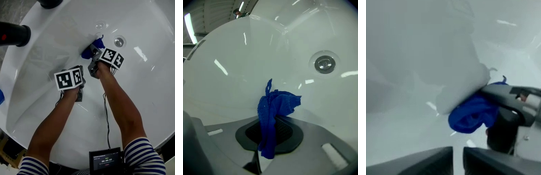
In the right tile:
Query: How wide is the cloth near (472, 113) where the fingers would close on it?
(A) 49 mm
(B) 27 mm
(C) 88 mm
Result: A
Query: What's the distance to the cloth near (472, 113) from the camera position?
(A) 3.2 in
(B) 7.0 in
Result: B
